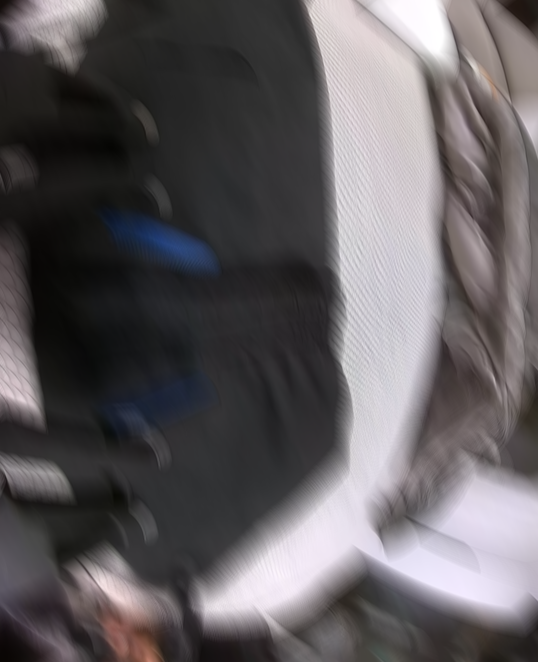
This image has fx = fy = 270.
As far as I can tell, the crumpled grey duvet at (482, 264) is 16.4 inches from the camera.
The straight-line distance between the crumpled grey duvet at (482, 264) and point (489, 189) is 6.4 inches.
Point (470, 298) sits 18.8 inches from the camera.
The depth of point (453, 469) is 26.8 inches.
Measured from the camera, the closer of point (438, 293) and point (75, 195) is point (75, 195).
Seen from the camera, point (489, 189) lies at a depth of 13.4 inches.
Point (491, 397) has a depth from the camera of 17.2 inches.
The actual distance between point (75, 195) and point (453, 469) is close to 42.1 inches.
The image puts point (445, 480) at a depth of 26.5 inches.
